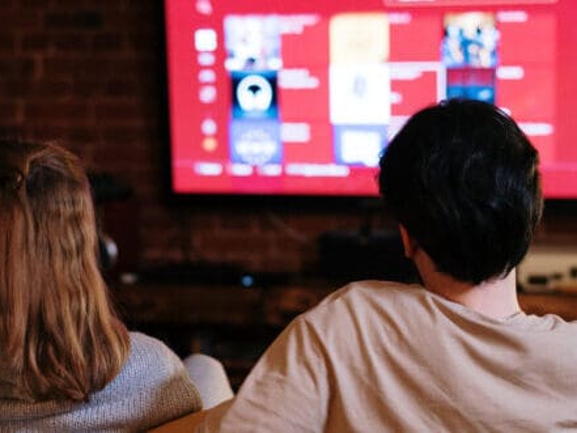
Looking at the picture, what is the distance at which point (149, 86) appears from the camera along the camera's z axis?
4475mm

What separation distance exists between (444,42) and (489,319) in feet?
8.79

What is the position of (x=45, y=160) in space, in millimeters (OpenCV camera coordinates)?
(-353, -82, 1750)

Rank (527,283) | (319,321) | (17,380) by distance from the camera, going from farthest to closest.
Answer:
(527,283) > (17,380) > (319,321)

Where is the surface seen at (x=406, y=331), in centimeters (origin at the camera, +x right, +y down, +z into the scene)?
(14, 14, 146)

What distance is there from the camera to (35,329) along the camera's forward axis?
1746 millimetres

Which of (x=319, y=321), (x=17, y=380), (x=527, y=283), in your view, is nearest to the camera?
(x=319, y=321)

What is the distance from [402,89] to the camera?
409cm

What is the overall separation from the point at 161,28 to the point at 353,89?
28.7 inches

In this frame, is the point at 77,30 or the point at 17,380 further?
the point at 77,30

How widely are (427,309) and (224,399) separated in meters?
0.69

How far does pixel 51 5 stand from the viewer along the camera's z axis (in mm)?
4537

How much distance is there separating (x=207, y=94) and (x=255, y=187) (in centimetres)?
37

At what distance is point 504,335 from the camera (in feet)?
4.75

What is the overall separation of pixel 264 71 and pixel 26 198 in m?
2.53

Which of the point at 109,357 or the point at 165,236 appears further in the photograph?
the point at 165,236

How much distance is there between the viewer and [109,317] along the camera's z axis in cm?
181

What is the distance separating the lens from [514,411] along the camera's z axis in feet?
4.76

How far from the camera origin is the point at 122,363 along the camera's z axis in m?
1.78

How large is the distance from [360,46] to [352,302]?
2724 mm

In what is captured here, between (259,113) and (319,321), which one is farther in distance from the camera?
(259,113)

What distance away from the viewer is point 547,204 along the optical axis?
4.10m

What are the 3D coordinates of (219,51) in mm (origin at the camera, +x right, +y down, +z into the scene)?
(-243, -577, 4226)
